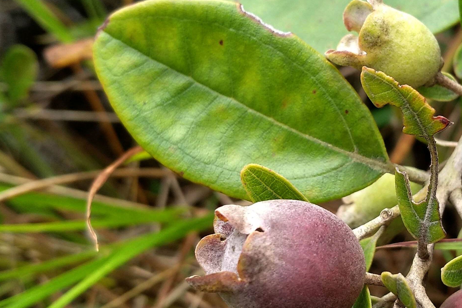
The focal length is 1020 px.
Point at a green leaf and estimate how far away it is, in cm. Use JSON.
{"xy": [234, 99], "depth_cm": 11.4}
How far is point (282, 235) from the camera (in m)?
0.09
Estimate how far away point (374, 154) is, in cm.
11.8
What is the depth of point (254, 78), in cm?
11.3
